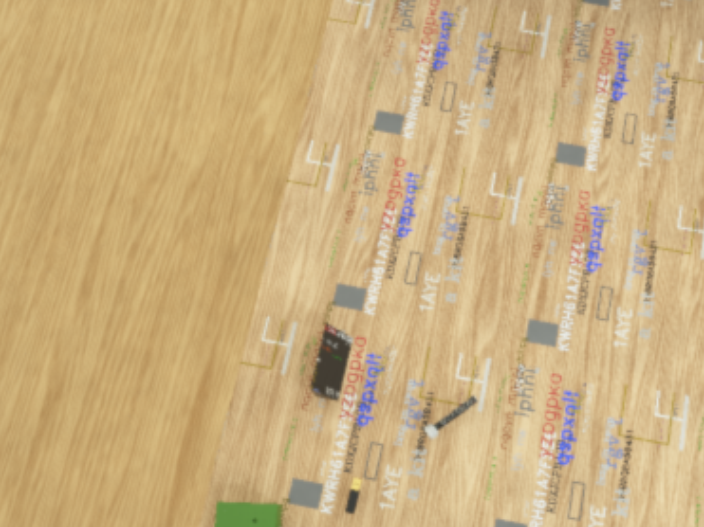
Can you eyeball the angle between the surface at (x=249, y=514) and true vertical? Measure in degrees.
89
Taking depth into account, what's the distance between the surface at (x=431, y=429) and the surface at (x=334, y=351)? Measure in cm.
14
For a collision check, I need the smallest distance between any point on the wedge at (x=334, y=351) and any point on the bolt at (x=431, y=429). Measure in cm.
10
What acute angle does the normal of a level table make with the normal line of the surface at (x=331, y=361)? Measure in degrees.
65
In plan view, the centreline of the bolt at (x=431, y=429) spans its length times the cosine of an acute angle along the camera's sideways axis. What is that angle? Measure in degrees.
35
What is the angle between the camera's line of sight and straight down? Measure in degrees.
18
